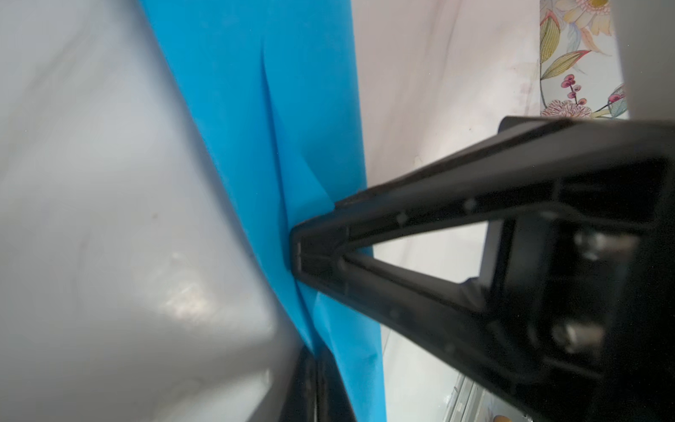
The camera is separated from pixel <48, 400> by 4.8 cm.
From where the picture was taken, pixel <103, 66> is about 4.7 cm away.
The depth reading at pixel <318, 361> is 8.5 cm.
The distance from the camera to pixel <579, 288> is 6.8 cm.
